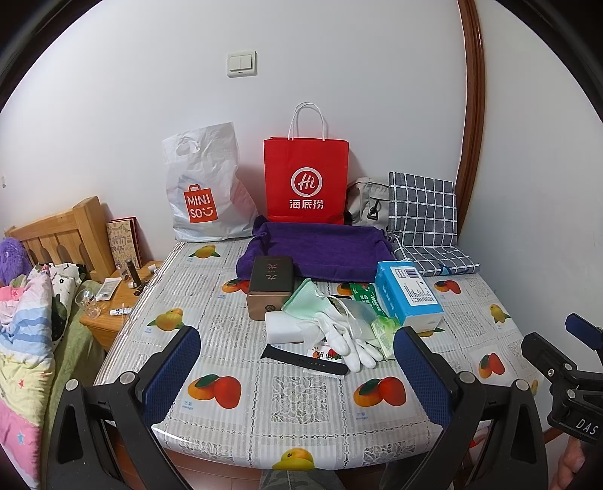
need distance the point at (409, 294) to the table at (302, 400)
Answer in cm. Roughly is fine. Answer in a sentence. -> The segment joining the point at (409, 294) and the table at (302, 400) has a length of 26 cm.
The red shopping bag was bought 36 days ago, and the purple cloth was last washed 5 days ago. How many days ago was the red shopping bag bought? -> The red shopping bag was bought 36 days ago.
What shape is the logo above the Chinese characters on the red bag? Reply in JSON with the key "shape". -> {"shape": "circle"}
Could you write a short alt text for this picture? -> A table with a fruit-patterned cover holds shopping bags, white gloves, boxes and folded cloth, with a bed off to the left.
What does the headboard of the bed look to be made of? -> The headboard looks to be made of wood.
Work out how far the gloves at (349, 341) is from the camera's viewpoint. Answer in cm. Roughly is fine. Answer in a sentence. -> The distance between the lens and the gloves at (349, 341) is 34 cm.
